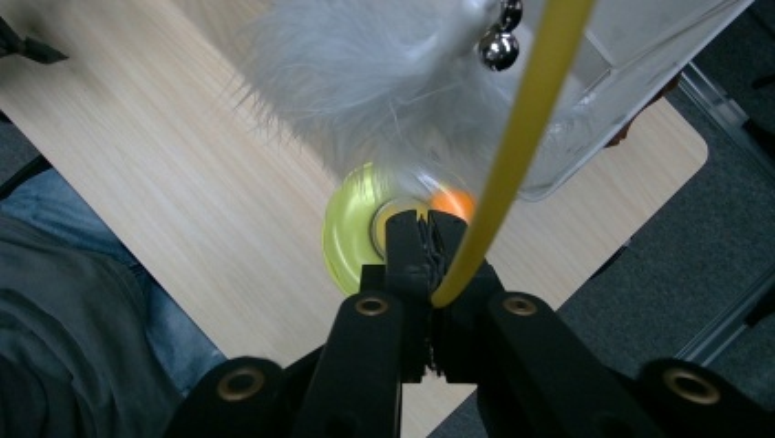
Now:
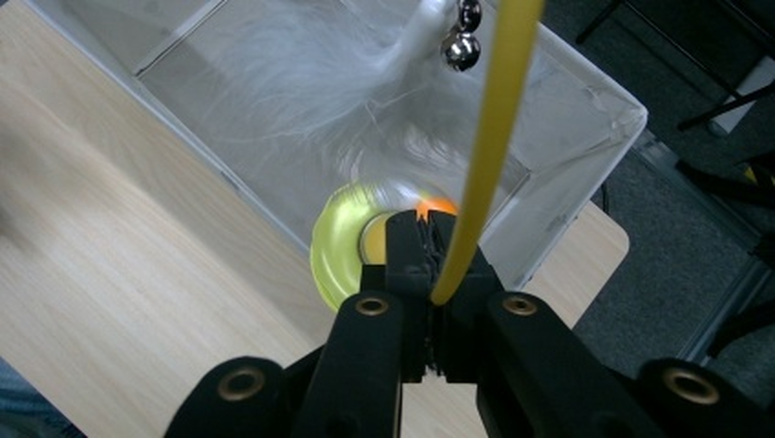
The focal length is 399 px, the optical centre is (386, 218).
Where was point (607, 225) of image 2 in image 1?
[683, 130]
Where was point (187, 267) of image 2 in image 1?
[252, 125]
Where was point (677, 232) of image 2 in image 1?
[732, 196]
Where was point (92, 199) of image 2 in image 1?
[163, 50]
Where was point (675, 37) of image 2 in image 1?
out of view
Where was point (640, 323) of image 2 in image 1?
[677, 284]
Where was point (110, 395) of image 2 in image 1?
[172, 239]
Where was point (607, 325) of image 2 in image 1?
[642, 282]
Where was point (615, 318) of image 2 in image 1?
[651, 275]
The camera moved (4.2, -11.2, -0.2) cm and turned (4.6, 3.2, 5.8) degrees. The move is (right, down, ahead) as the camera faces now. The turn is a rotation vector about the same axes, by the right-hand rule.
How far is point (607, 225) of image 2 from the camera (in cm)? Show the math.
In image 1: (683, 130)
Lens distortion: small
Corrected for the turn = (683, 130) rotated by (-4.6, -3.2, -5.8) degrees = (637, 139)
Parallax in y = 139 - 225 = -86 px
Pixels from centre = 139 - 218 = -79 px
Depth = (focal length * move down - pixels from centre * move ahead) / parallax = (399 * (-11.2) - (-79) * (-0.2)) / (-86) = (-4468.8 - 15.8) / (-86) = -4484.6 / (-86) = 52.1 cm
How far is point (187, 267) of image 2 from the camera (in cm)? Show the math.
In image 1: (252, 125)
Lens distortion: small
Corrected for the turn = (252, 125) rotated by (-4.6, -3.2, -5.8) degrees = (222, 172)
Parallax in y = 172 - 267 = -95 px
Pixels from centre = 172 - 218 = -46 px
Depth = (focal length * move down - pixels from centre * move ahead) / parallax = (399 * (-11.2) - (-46) * (-0.2)) / (-95) = (-4468.8 - 9.2) / (-95) = -4478 / (-95) = 47.1 cm
